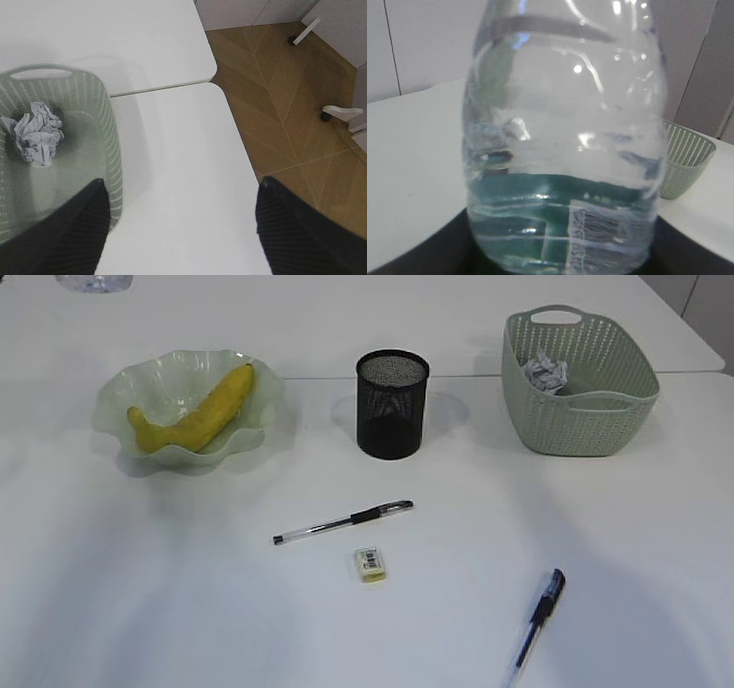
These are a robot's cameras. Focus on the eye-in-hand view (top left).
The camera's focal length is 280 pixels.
The straight-line distance between the spot at pixel (140, 58) and the basket near (109, 144) is 17.3 cm.
The straight-line distance between the spot at pixel (139, 233) and the spot at pixel (293, 103) is 119.0 cm.
The straight-line distance between the spot at pixel (341, 216) and the spot at pixel (172, 251) is 112.9 cm.
The straight-line distance between the spot at pixel (145, 168) and the spot at pixel (135, 192) is 3.8 cm.
